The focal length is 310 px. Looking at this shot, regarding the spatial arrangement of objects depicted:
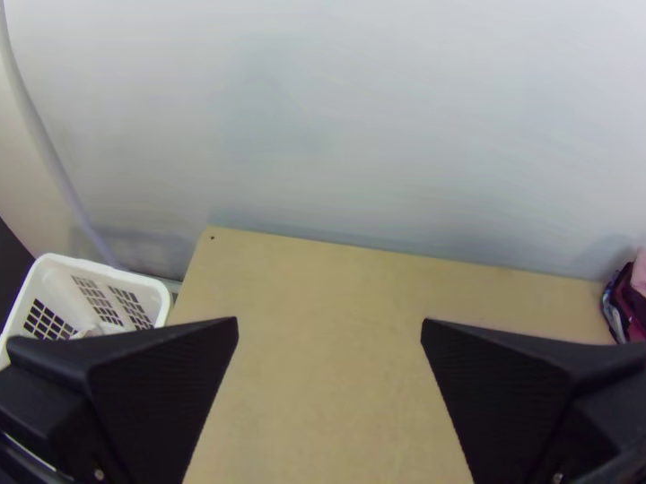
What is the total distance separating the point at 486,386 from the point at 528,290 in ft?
2.00

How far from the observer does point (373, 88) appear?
37.9 centimetres

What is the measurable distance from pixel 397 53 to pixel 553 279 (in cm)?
57.9

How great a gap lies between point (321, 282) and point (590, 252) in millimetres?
688

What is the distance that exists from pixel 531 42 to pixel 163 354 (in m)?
0.48

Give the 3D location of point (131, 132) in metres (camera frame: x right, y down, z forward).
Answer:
(-0.343, -0.198, 0.452)

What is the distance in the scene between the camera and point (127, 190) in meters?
0.57

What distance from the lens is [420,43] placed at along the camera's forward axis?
0.32 metres

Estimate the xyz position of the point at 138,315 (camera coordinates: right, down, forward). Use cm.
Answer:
(-40.8, 16.1, 58.4)

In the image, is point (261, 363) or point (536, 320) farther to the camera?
point (536, 320)

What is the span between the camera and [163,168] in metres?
0.52

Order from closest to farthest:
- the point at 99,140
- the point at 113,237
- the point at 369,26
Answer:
1. the point at 369,26
2. the point at 99,140
3. the point at 113,237

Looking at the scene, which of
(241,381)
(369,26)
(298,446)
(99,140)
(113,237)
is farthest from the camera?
(113,237)

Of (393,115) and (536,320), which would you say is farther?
(536,320)

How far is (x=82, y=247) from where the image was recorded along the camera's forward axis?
0.74 m

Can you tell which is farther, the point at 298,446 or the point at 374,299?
the point at 374,299

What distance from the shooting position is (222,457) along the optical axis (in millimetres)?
331

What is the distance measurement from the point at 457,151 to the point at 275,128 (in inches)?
11.16

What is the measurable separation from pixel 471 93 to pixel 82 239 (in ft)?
3.27

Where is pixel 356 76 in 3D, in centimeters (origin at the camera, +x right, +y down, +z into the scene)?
(4.4, -22.0, 36.8)

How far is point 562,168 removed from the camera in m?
0.42

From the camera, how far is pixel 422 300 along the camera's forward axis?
1.668 feet

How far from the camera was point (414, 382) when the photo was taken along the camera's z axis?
419mm
